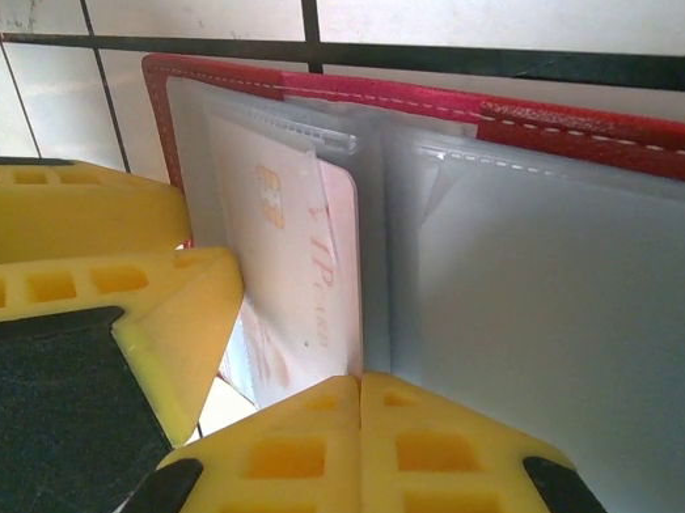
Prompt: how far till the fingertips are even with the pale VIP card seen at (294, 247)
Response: roughly 1.9 centimeters

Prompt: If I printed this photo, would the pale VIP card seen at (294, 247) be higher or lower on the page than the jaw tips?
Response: higher

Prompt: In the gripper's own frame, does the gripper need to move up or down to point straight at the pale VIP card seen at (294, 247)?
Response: up

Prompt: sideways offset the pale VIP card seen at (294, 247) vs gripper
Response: 1.3 centimeters to the left

